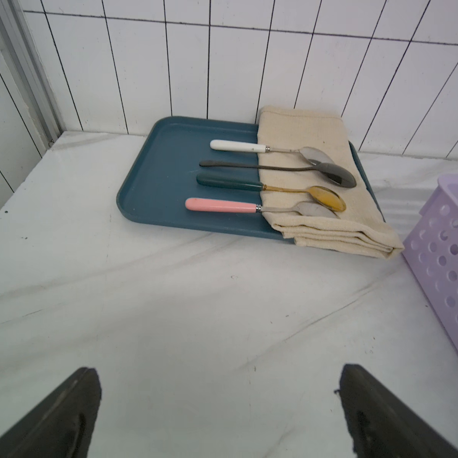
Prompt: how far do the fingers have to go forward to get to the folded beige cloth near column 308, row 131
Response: Around 0.345 m

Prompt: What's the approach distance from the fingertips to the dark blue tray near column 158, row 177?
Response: Around 0.263 m

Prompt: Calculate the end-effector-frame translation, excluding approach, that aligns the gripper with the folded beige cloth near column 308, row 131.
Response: 0.148 m to the right; 0.037 m up

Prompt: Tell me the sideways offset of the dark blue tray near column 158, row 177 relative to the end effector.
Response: 0.067 m to the left

